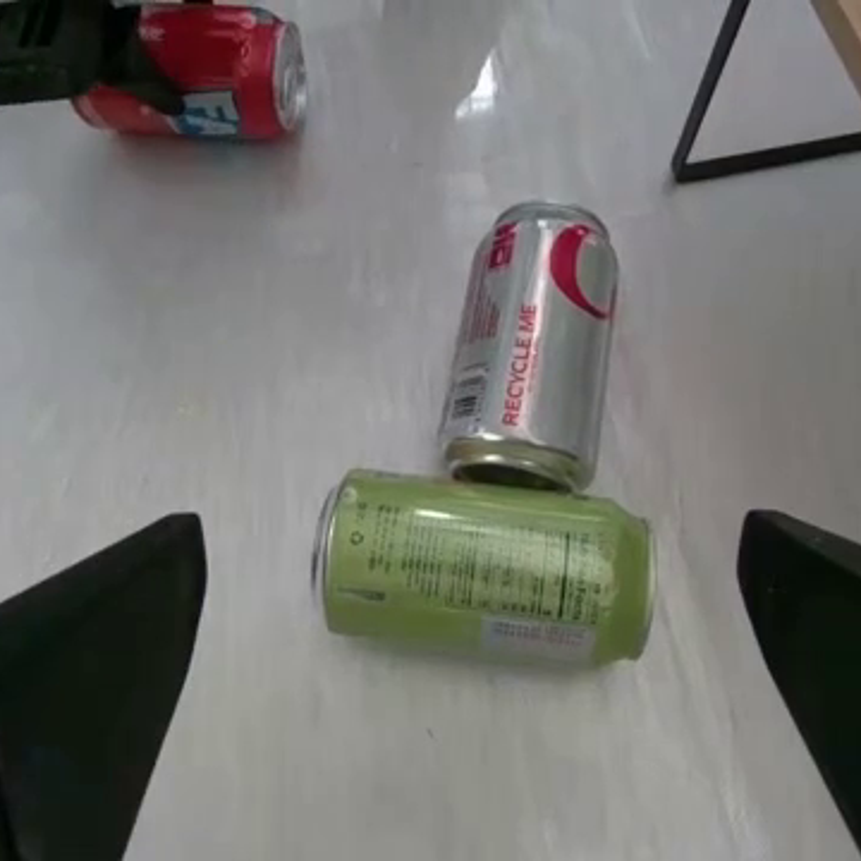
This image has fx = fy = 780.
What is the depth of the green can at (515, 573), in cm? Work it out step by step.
Actual size ≈ 12.1 cm
Endpoints: (317, 550), (654, 589)
Size in the image = √((654 − 317)² + (589 − 550)²) = 339 px
Distance from the camera = focal length × actual size / size in the image = 780 × 12.1 / 339 = 27.8 cm
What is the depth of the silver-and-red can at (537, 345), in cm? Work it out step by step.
Actual size ≈ 6.0 cm
Endpoints: (460, 335), (607, 354)
Size in the image = √((607 − 460)² + (354 − 335)²) = 148 px
Distance from the camera = focal length × actual size / size in the image = 780 × 6.0 / 148 = 31.6 cm
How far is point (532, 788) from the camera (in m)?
0.304
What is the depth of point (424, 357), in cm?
38.1
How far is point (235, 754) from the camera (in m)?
0.318
